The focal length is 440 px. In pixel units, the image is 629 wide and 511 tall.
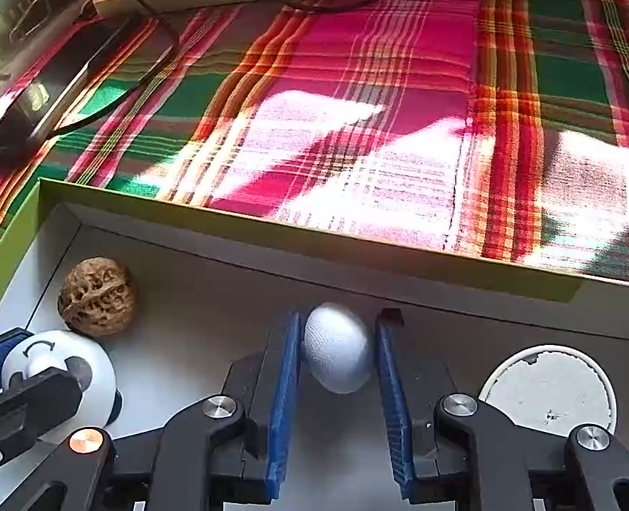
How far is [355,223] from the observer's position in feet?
0.524

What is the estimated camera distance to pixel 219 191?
0.182m

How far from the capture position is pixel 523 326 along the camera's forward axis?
4.85 inches

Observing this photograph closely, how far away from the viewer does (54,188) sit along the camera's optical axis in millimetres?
162

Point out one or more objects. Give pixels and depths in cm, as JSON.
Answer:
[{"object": "small white egg-shaped ball", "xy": [336, 348], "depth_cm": 11.2}, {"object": "round white lid", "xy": [550, 390], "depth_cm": 8.6}]

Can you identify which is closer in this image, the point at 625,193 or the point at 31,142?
the point at 625,193

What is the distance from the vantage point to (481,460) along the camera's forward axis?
66mm

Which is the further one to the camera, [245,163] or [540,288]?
[245,163]

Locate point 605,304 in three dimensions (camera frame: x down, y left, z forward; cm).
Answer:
(1.5, -7.7, 9.9)

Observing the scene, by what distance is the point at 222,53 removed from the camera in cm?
24.0

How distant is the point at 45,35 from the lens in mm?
371

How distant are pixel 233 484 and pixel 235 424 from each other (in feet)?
0.041

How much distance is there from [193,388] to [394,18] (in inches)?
8.55

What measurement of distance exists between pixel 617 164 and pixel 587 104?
0.126 feet

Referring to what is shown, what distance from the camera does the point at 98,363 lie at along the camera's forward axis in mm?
136

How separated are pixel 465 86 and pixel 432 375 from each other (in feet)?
0.480

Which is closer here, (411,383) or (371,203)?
(411,383)

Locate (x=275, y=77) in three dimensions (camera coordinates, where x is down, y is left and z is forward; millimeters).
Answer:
(-92, 21, 214)
